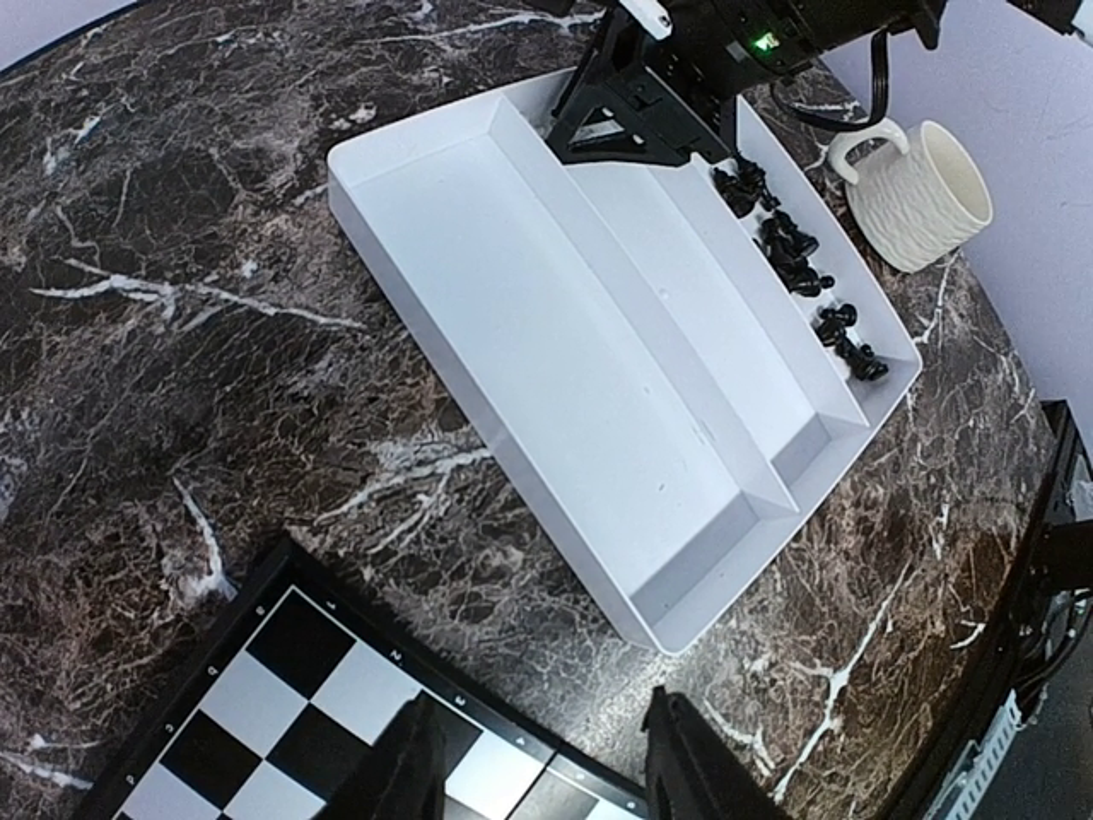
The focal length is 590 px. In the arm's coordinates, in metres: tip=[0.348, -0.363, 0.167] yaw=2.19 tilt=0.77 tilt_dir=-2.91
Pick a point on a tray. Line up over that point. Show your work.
Tray: at (564, 359)
Spot straight below the gripper: (425, 642)
Gap right in the image ≈ 0.065 m
Gap up in the image ≈ 0.128 m
Image right, in the arm's axes = (cos(yaw), sin(yaw)) = (cos(2.19), sin(2.19)) = (-0.580, 0.814)
Image up, in the arm's axes = (-sin(yaw), cos(yaw)) = (-0.814, -0.580)
Move = gap right × image right + gap up × image up = 0.065 × (-0.580, 0.814) + 0.128 × (-0.814, -0.580) = (-0.142, -0.021) m
Target = tip + move = (0.348, -0.363) + (-0.142, -0.021) = (0.206, -0.384) m
Length of the move = √((-0.142)² + (-0.021)²) = 0.144 m
Lined up already (within 0.02 m)? 0.144 ≥ 0.02, so no
